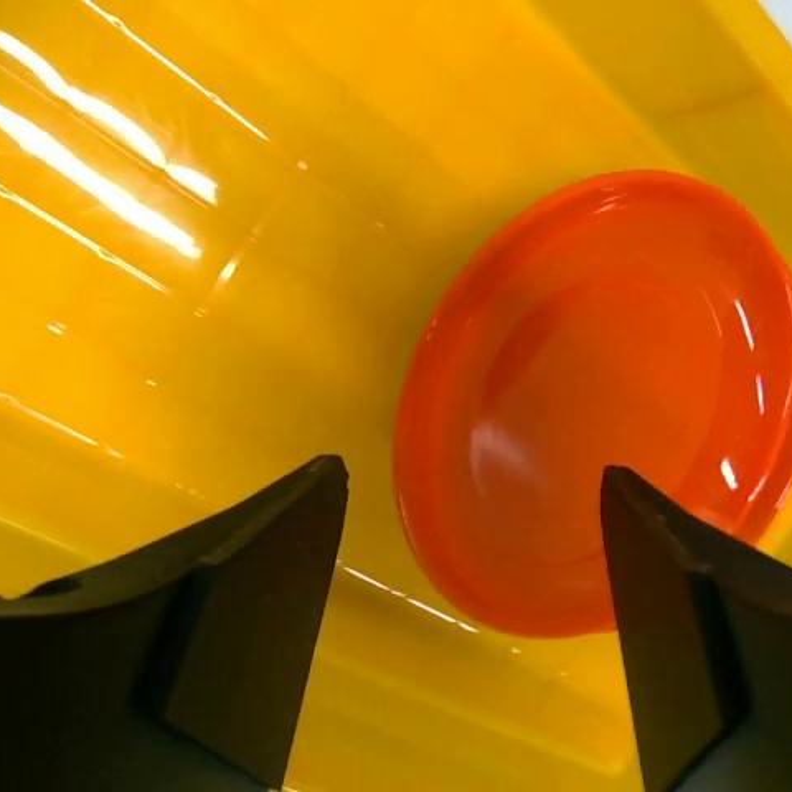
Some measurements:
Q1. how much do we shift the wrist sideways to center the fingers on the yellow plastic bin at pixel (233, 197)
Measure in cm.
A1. Left 7.0 cm

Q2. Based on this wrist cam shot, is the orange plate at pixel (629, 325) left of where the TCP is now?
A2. No

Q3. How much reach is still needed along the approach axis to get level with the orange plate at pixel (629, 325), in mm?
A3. Around 76 mm

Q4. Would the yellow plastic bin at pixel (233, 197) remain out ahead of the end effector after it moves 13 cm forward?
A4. No

